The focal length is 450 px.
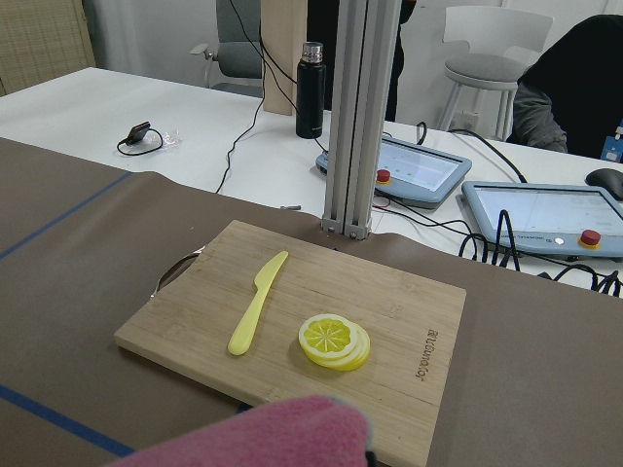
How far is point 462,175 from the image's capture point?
966 millimetres

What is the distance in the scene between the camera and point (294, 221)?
67.0 centimetres

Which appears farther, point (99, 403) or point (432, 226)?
point (432, 226)

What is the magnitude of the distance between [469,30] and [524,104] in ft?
2.559

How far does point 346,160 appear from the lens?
57.6cm

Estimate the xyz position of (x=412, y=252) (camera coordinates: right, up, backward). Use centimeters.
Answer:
(13.6, -2.8, -61.6)

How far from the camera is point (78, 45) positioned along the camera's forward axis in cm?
206.4

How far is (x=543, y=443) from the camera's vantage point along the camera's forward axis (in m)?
0.405

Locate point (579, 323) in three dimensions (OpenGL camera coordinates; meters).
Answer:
(0.313, -0.107, -0.527)

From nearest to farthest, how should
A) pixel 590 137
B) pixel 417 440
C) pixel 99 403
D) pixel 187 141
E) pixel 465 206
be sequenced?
pixel 417 440 → pixel 99 403 → pixel 465 206 → pixel 187 141 → pixel 590 137

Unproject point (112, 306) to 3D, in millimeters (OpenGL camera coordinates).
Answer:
(-232, -87, -521)

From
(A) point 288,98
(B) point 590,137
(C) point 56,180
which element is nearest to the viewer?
(C) point 56,180

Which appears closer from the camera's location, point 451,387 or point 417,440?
point 417,440

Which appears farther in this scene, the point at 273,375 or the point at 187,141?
the point at 187,141

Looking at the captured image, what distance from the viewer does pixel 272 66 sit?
1222 mm

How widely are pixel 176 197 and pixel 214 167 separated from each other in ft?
1.042

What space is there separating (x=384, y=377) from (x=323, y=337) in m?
0.071

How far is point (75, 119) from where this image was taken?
1218 mm

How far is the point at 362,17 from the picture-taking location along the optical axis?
1.565ft

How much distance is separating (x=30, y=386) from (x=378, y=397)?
0.334 metres

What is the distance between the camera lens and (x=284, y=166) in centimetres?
103.9

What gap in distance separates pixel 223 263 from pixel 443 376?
11.43 inches

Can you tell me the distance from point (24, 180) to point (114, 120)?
529mm
